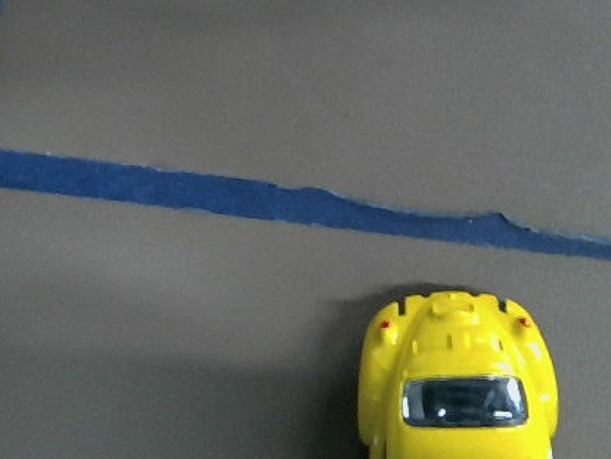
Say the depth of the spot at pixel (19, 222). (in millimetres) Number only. 187
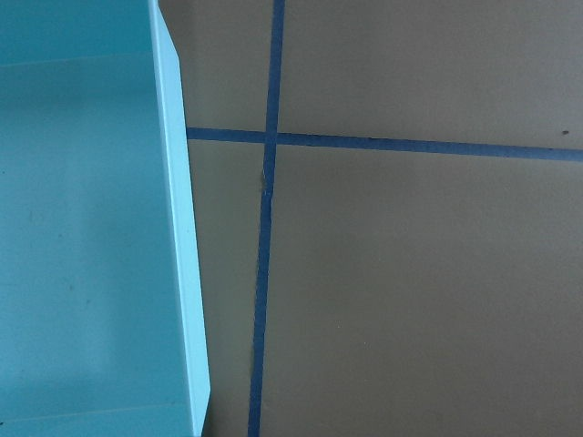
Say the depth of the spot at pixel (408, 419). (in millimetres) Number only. 369
